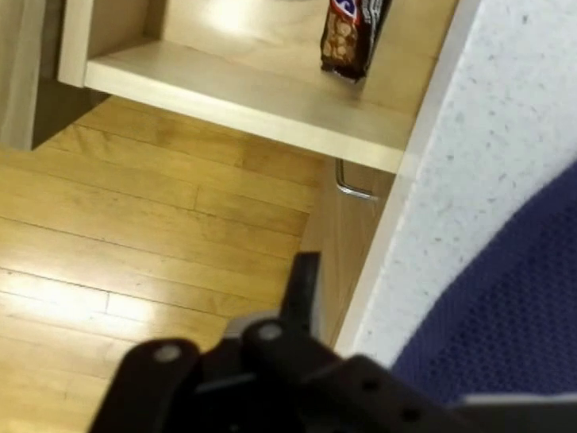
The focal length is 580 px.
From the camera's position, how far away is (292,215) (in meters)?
1.194

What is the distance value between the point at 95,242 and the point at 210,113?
102.5 cm

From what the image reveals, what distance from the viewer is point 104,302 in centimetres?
131.0

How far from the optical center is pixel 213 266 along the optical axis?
1257 millimetres

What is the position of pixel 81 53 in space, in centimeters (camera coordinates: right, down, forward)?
(-9.5, -7.6, 28.3)

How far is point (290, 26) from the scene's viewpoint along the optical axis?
35.8cm

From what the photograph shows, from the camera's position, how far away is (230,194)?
3.879 ft

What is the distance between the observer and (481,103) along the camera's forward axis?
21.5cm

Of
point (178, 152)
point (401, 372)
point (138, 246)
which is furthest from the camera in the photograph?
point (138, 246)

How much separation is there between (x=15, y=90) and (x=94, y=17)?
0.157 feet

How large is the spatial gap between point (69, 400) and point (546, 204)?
1.414 meters

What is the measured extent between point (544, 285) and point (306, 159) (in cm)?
91.1

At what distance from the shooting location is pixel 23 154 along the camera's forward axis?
117.6 cm

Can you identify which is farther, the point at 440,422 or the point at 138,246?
the point at 138,246

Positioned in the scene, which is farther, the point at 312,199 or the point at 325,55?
the point at 312,199

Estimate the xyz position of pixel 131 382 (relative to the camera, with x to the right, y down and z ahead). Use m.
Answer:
(-0.026, 0.028, 0.103)

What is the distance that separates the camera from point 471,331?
254mm

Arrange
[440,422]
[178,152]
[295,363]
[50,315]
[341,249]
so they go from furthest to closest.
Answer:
1. [50,315]
2. [178,152]
3. [341,249]
4. [295,363]
5. [440,422]

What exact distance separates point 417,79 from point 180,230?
0.919 meters

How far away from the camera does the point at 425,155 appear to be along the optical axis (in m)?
0.227

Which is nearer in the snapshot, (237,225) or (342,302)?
(342,302)

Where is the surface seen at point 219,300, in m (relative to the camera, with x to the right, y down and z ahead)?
(-0.146, 0.182, 1.293)

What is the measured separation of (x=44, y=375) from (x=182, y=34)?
1233 millimetres
